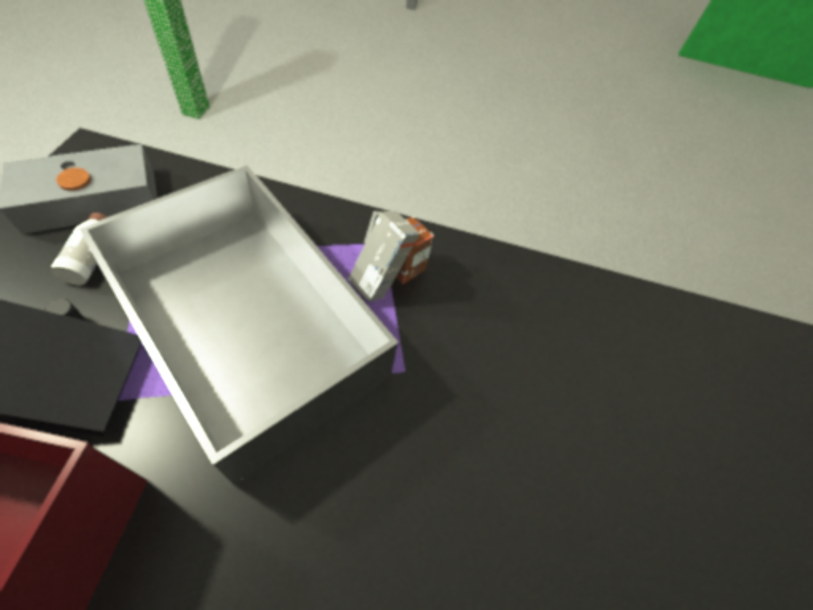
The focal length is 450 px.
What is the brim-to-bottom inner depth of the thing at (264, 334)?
9.5 centimetres
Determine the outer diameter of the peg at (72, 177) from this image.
4.3 centimetres
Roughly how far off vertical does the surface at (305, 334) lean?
90 deg
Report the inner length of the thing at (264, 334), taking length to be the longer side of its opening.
35.5 centimetres
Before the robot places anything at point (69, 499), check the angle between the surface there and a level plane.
90 deg
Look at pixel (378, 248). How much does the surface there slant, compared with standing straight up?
26 deg
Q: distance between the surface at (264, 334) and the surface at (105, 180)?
35.5 centimetres
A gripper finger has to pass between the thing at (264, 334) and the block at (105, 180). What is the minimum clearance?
8.9 centimetres
